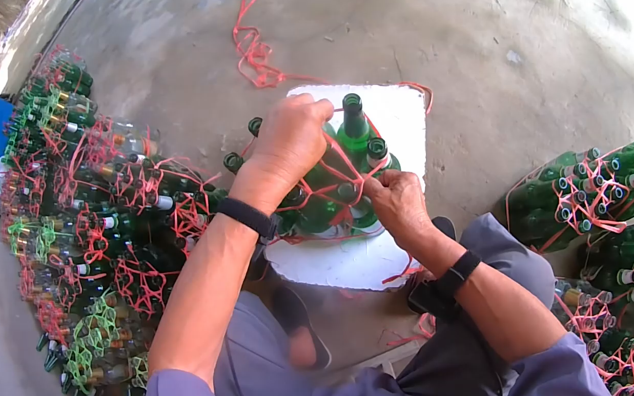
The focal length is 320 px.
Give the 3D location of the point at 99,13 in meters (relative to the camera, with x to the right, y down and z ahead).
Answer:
(-1.580, -1.281, 1.560)

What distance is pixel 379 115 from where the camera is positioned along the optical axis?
0.691 m

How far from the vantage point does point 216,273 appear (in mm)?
293

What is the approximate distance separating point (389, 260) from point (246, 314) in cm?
29.5

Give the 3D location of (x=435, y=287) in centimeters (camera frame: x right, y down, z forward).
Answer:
(13.9, 10.7, 34.6)

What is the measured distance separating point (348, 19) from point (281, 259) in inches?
34.24

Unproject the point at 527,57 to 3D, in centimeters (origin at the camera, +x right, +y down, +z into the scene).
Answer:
(71.5, -47.1, 82.2)

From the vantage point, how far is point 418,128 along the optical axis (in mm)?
658

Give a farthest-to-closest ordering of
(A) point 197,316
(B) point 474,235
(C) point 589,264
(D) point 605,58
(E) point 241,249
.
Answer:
(D) point 605,58 → (C) point 589,264 → (B) point 474,235 → (E) point 241,249 → (A) point 197,316

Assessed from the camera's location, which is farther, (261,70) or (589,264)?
(261,70)

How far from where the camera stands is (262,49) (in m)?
1.064

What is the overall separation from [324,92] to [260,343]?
1.795 ft

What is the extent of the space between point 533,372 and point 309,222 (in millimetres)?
395

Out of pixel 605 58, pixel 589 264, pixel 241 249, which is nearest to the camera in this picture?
pixel 241 249

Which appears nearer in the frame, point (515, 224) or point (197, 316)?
point (197, 316)

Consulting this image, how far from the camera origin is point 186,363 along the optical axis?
0.832 feet

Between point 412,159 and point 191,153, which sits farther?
point 191,153

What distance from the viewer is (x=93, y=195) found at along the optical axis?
3.194ft

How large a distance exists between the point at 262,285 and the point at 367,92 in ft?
1.832

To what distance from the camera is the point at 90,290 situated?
34.35 inches

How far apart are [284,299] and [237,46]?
925 mm

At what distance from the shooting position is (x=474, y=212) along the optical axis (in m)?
0.782

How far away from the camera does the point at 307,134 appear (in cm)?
34.7
